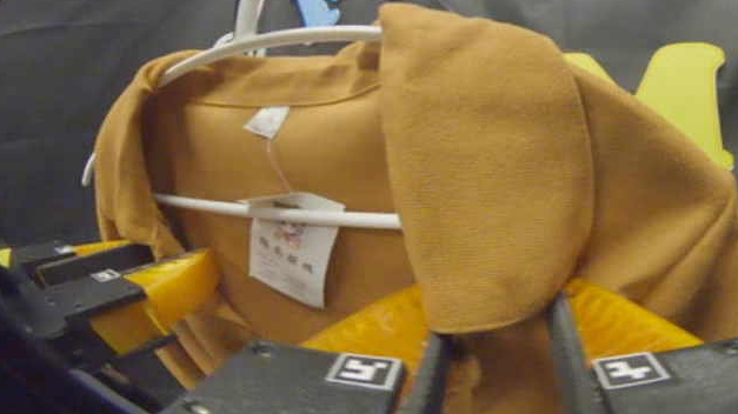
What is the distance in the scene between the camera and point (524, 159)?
0.362 feet

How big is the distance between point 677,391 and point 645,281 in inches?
3.02

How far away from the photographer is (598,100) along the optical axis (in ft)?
0.347

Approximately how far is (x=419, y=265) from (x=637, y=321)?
76 mm

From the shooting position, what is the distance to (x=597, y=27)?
409 mm

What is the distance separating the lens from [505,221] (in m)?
0.112

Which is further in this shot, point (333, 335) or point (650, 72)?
point (650, 72)

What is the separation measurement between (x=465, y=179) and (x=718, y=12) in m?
0.570

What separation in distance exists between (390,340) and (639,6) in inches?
23.84

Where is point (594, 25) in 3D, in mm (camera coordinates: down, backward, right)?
(-333, -411, 336)

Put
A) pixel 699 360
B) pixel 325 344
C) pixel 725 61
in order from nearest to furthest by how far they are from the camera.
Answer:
pixel 699 360, pixel 325 344, pixel 725 61

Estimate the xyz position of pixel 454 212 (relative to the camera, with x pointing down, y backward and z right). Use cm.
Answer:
(0.2, -11.6, 2.8)

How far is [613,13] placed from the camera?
1.243ft

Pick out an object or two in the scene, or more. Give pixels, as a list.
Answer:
- tag (291, 248)
- hanger (307, 34)

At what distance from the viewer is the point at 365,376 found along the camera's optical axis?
0.261ft

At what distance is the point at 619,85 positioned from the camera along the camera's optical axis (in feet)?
1.375

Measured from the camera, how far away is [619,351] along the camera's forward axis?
0.242ft

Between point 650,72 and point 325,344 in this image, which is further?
point 650,72
